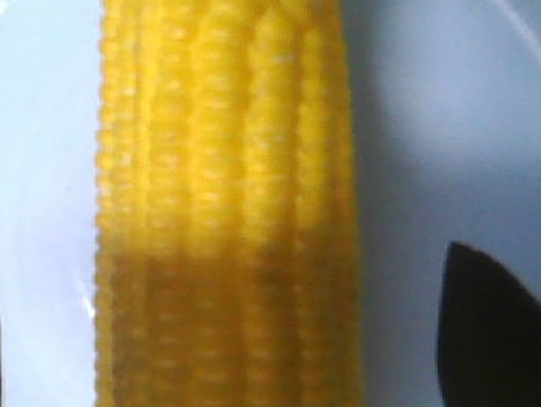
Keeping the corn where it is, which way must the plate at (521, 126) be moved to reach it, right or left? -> Left
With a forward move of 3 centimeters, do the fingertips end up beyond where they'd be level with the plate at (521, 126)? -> No
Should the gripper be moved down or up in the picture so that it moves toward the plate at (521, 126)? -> Up
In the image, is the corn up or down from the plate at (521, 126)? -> Down
